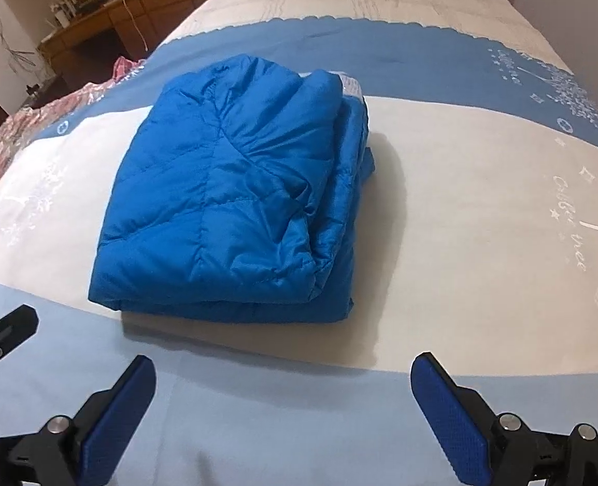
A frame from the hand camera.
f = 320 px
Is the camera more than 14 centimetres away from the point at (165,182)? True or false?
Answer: True.
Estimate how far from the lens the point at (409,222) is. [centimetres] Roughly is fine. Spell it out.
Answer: Thirty-two centimetres.
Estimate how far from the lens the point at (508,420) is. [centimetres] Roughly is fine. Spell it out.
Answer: Seven centimetres.
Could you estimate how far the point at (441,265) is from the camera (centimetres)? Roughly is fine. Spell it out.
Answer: Twenty-nine centimetres.
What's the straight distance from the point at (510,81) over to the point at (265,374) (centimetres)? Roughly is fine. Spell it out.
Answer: Sixty-one centimetres.
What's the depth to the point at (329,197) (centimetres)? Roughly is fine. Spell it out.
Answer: Twenty-four centimetres.
